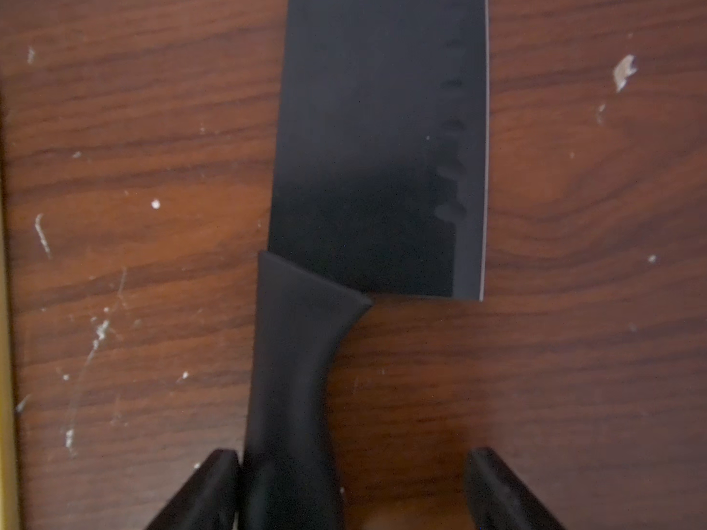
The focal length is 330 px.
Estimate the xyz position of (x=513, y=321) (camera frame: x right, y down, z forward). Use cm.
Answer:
(4.9, 1.6, 10.2)

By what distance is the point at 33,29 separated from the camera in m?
0.121

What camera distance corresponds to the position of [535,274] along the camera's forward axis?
0.103m

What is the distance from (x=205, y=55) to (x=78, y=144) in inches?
2.21

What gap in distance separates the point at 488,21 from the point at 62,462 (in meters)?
0.201

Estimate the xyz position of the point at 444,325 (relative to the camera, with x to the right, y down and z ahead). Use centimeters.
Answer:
(2.8, 1.8, 10.3)

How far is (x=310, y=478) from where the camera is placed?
0.083 metres

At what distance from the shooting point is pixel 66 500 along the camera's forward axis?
0.104m

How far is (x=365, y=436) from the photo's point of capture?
101 millimetres

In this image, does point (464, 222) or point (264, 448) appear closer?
point (264, 448)

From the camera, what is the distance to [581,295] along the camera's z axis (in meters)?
0.102

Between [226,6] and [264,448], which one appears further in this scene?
[226,6]

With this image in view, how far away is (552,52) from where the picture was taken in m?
0.110

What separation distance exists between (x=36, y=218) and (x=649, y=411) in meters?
0.211

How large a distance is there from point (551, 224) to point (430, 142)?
4.4 centimetres

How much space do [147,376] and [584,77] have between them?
170 millimetres

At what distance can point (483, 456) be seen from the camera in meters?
0.084

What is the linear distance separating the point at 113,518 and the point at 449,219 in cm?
14.4

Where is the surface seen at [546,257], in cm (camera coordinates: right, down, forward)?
(5.9, -0.2, 10.4)

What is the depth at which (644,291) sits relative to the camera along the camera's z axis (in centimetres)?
10.2
